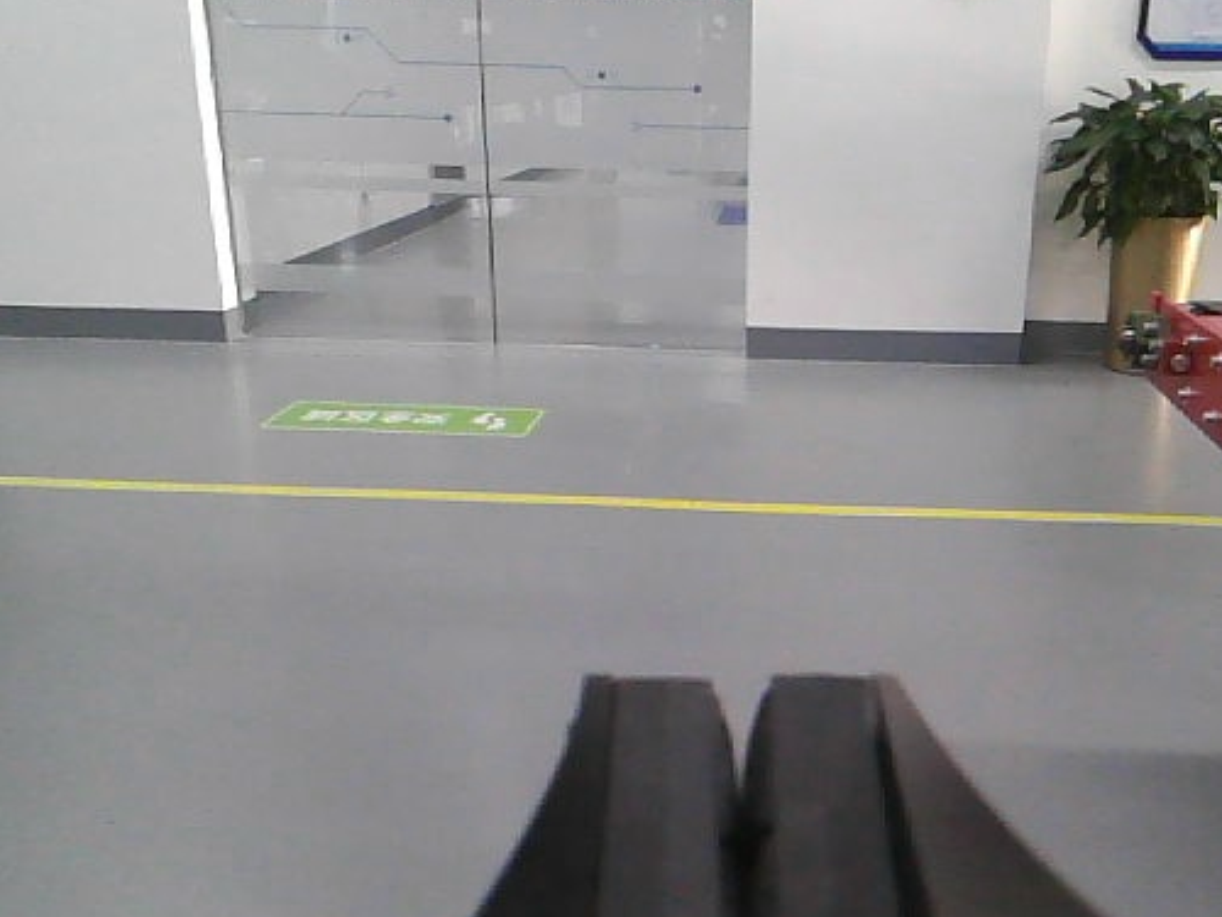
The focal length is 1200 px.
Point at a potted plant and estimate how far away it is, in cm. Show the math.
Location: (1162, 155)
Opposite edges: (1064, 137), (1197, 255)
Span in the image = sqrt((1197 - 1064)^2 + (255 - 137)^2) = 178 px
Actual span ≈ 56.9 cm
Distance from the camera = focal length * actual span / span in the image = 1200 * 56.9 / 178 = 383.6 cm
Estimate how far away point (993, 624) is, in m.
2.188
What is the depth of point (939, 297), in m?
3.979
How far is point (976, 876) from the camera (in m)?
0.091
